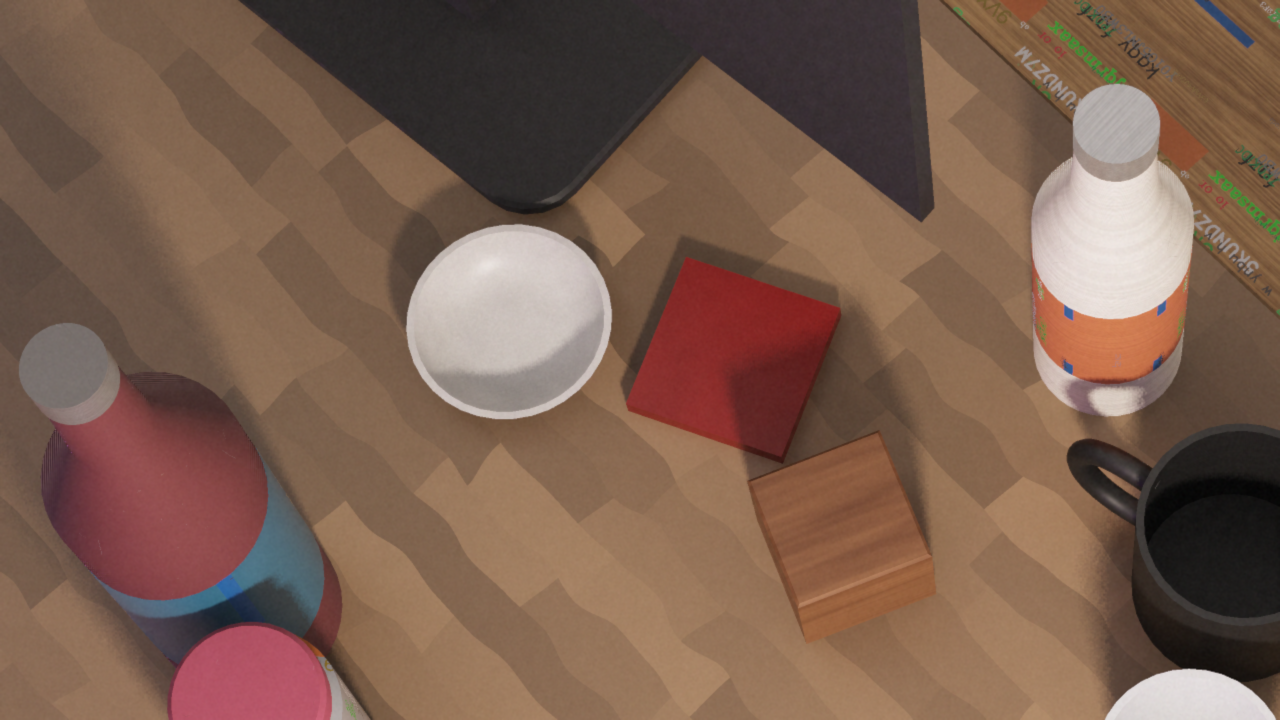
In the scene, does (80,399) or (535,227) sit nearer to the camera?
(80,399)

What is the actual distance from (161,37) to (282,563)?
30.4 centimetres

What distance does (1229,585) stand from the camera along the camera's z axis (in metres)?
1.45

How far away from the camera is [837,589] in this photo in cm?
141.5

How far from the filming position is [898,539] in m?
1.42

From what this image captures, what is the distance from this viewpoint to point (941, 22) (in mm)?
1550

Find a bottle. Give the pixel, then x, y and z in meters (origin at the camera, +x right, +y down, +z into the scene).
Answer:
[171,501], at (-0.164, 0.050, 1.288)

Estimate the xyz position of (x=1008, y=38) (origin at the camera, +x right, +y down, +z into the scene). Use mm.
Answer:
(247, -216, 2466)

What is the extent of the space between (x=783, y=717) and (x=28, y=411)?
1.127 ft

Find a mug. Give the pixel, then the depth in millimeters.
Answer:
(1201, 544), 1459 millimeters

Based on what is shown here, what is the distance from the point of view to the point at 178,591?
52.53 inches

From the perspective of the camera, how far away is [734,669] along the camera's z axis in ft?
4.81

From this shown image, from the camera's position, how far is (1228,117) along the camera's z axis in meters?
2.43

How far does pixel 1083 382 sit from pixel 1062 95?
1019 millimetres

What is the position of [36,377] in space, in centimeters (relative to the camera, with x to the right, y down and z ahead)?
(-19.9, 0.6, 121.3)

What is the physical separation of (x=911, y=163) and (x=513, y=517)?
0.24 meters

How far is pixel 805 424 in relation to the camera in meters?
1.50

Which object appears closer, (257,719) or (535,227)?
(257,719)

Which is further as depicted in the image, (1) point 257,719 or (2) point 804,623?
(2) point 804,623
